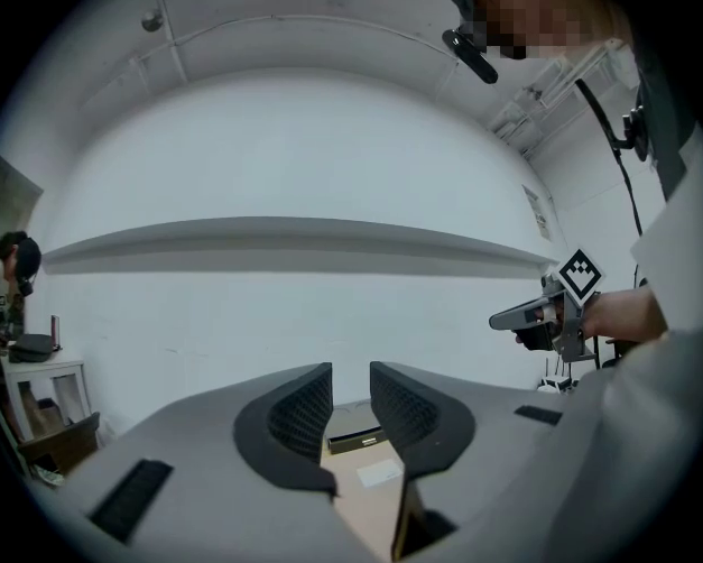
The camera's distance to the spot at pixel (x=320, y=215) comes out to 559 mm.
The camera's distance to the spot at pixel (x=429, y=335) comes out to 759 mm.
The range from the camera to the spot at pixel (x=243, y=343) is 579 mm.
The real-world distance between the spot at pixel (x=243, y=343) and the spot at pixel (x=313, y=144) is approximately 881 mm.
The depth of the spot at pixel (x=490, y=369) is 817 mm.
